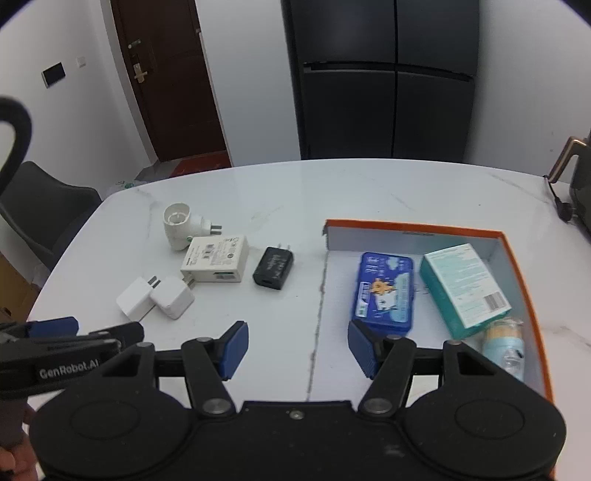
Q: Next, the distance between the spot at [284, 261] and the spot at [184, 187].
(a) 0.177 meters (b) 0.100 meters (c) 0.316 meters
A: c
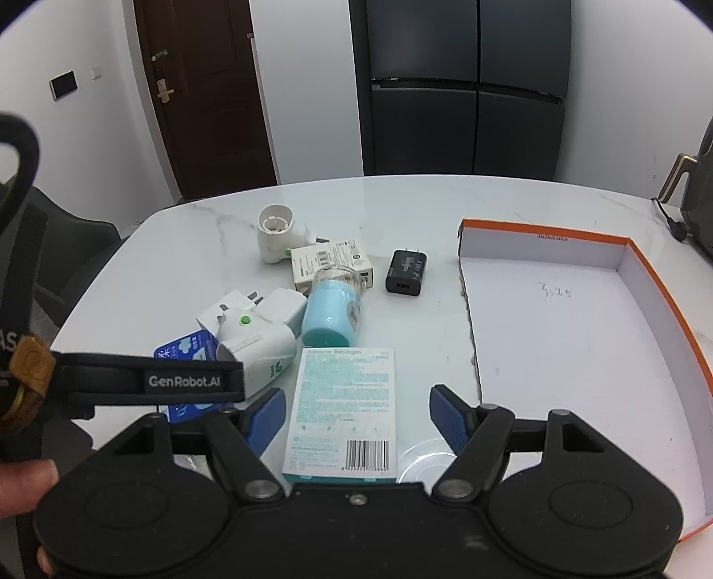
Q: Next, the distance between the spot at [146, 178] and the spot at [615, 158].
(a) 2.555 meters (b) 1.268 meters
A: a
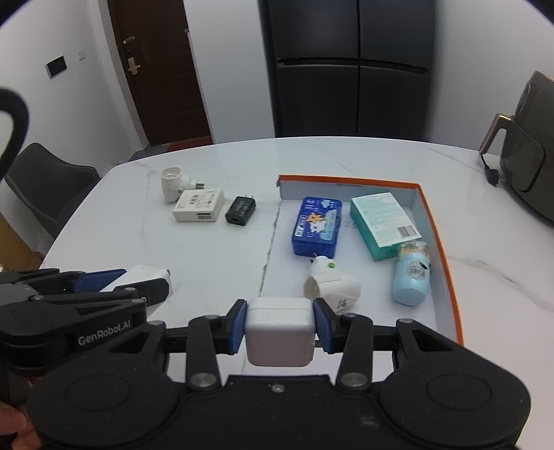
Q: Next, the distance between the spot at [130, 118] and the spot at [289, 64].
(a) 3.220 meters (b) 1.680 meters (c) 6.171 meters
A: b
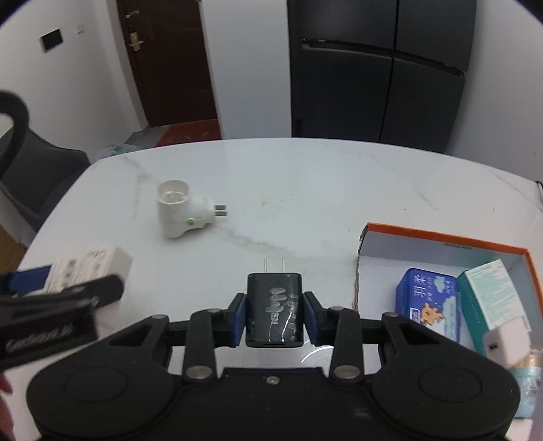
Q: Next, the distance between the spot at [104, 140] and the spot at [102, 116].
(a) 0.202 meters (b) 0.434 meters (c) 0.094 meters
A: a
